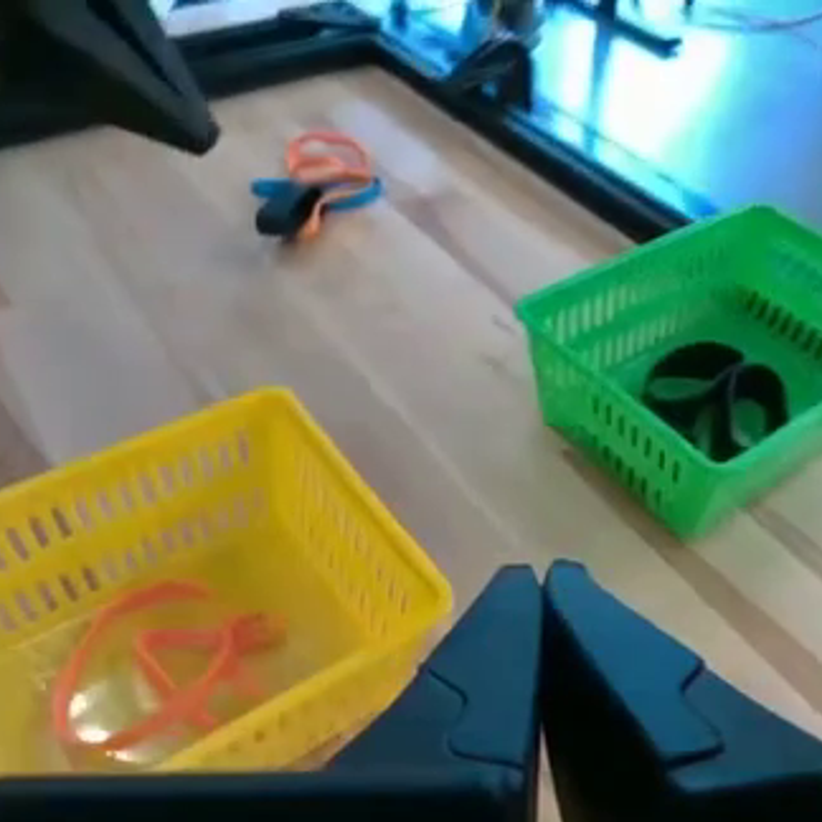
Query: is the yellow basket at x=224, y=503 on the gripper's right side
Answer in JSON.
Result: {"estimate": false}
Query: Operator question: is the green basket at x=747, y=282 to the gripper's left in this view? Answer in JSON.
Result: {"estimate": false}
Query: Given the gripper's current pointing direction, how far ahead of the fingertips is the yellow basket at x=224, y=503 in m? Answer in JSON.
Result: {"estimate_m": 0.175}
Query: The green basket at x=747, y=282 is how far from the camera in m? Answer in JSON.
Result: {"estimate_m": 0.400}
